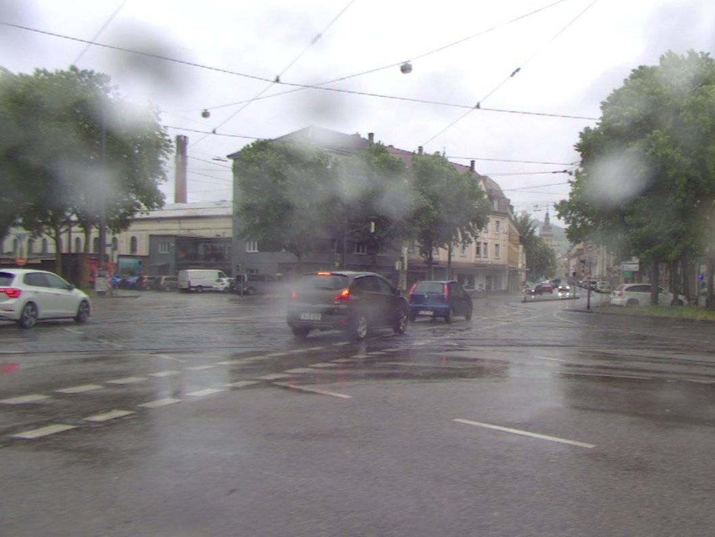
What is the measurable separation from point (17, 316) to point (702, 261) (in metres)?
52.4

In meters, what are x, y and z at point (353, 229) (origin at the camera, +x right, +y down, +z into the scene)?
(-0.23, -3.64, 65.23)

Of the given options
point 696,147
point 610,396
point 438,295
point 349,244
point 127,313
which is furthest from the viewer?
point 349,244

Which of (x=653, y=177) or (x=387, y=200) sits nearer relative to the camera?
(x=653, y=177)

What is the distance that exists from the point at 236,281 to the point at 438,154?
26.0m

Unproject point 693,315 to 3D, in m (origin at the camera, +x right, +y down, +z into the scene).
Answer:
(14.70, 1.97, 27.83)

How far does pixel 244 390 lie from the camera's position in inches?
322

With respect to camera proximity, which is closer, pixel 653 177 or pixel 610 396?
pixel 610 396

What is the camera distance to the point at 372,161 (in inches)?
2535

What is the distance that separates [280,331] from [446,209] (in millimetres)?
55853

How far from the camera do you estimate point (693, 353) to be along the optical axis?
12928mm

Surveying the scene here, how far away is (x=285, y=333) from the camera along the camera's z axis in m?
15.1

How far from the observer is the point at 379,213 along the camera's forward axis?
6576cm

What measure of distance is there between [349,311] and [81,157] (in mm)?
49935

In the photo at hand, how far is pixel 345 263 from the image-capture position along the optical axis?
72633mm

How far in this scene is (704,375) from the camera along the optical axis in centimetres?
998

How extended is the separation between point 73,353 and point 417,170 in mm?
61070

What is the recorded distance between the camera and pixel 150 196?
62.0 meters

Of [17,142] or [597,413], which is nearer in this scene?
[597,413]

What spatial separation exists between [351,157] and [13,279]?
50.2 metres

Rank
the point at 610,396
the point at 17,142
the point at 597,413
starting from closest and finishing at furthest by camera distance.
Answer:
the point at 597,413 → the point at 610,396 → the point at 17,142

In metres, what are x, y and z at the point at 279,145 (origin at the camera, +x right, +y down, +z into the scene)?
(-6.61, -10.14, 58.57)

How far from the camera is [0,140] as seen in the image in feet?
187
